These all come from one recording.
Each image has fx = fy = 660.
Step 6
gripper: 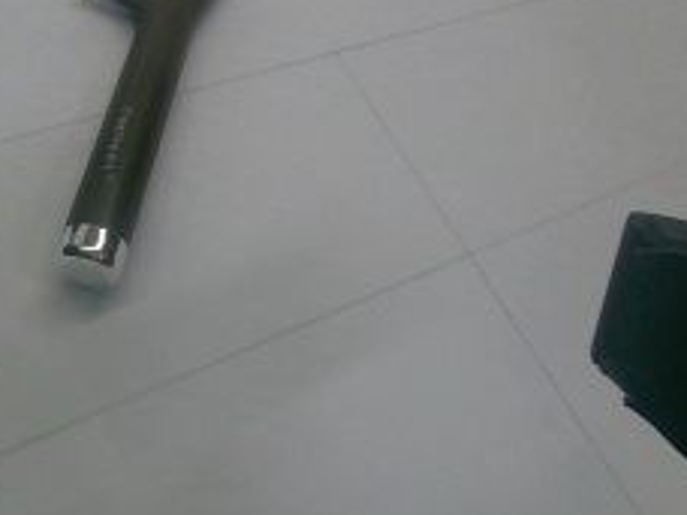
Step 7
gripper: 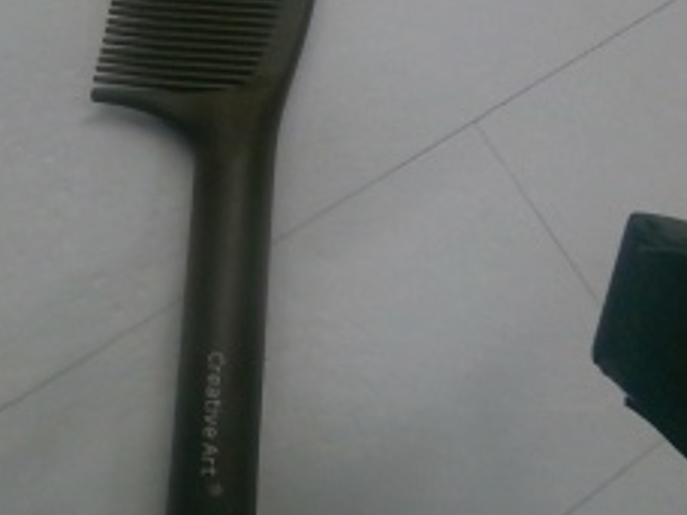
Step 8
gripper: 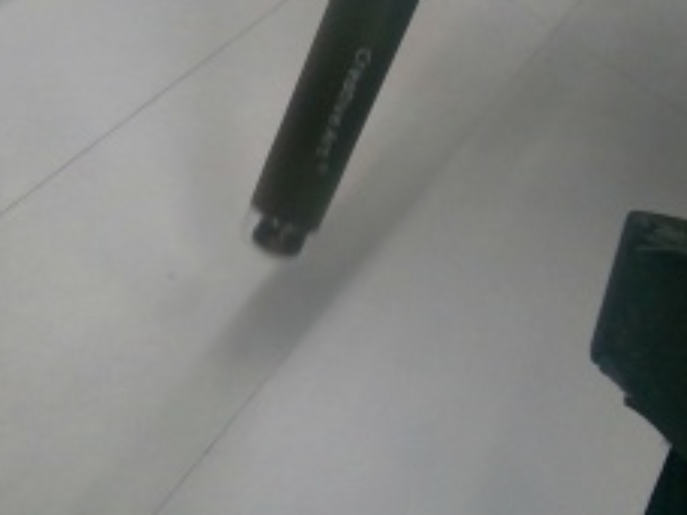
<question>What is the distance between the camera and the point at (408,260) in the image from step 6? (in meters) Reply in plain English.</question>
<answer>The distance from the camera to the point at (408,260) in the image from step 6 is 0.222 meters.</answer>
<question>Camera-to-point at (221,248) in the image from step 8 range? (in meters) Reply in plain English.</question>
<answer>The point at (221,248) in the image from step 8 is at a depth of 0.202 meters.</answer>
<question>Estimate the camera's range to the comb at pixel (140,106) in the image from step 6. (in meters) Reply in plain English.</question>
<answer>The distance between the camera and the comb at pixel (140,106) in the image from step 6 comes out to 0.194 meters.</answer>
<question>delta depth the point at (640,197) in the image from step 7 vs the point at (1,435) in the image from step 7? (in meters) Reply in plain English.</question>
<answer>With the point at (1,435) in the image from step 7 set to zero depth, the point at (640,197) in the image from step 7 sits at 0.053 meters.</answer>
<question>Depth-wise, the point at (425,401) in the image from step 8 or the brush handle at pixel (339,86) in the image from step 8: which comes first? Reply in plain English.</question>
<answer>Of the point at (425,401) in the image from step 8 and the brush handle at pixel (339,86) in the image from step 8, the lower depth value goes to the brush handle at pixel (339,86) in the image from step 8.</answer>
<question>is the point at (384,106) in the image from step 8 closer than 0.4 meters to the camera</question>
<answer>yes</answer>
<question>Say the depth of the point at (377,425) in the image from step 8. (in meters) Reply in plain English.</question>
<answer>The scene depth at the point at (377,425) in the image from step 8 is 0.190 meters.</answer>
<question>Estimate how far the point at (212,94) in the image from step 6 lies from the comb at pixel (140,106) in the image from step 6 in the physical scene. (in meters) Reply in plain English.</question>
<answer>The vector from the comb at pixel (140,106) in the image from step 6 to the point at (212,94) in the image from step 6 has a length of 0.040 meters.</answer>
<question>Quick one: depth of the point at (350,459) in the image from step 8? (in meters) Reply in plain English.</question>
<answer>The scene depth at the point at (350,459) in the image from step 8 is 0.181 meters.</answer>
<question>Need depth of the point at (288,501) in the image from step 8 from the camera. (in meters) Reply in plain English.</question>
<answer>The camera is separated from the point at (288,501) in the image from step 8 by 0.170 meters.</answer>
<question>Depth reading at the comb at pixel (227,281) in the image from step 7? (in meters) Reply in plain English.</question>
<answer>The range from the camera to the comb at pixel (227,281) in the image from step 7 is 0.138 meters.</answer>
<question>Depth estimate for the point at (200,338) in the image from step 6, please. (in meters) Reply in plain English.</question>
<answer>The camera is separated from the point at (200,338) in the image from step 6 by 0.186 meters.</answer>
